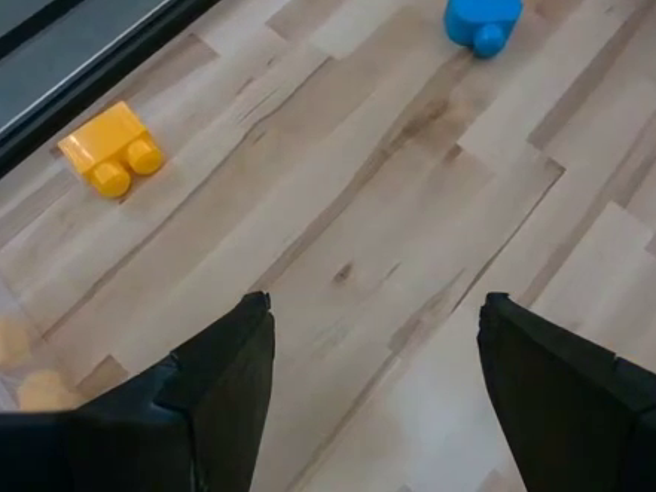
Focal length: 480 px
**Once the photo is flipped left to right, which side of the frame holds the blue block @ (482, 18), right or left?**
left

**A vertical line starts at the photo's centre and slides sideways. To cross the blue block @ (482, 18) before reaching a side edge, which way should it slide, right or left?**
right

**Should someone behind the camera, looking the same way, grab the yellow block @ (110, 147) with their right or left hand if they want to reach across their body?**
right

